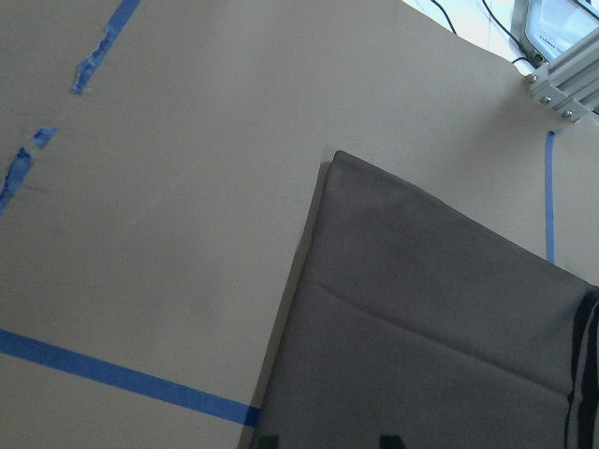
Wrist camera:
Input: Tell me the distance between the camera and the point at x=285, y=55. Answer in millimetres. Format: JSON
Output: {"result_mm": 347}
Input: Of the point at x=78, y=120 and the point at x=290, y=203, which lies nearer to the camera? Format: JSON
Output: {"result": "point at x=78, y=120"}
Input: Of the two, the point at x=311, y=87 and the point at x=36, y=16, which one is farther back? Format: JSON
Output: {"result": "point at x=311, y=87"}
Input: Find the distance between the point at x=244, y=373 and the camera. Answer in millimetres. Format: JSON
Output: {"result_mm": 249}
Input: What depth does the camera see the point at x=224, y=386 at, in millimetres? Format: JSON
Output: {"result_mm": 242}
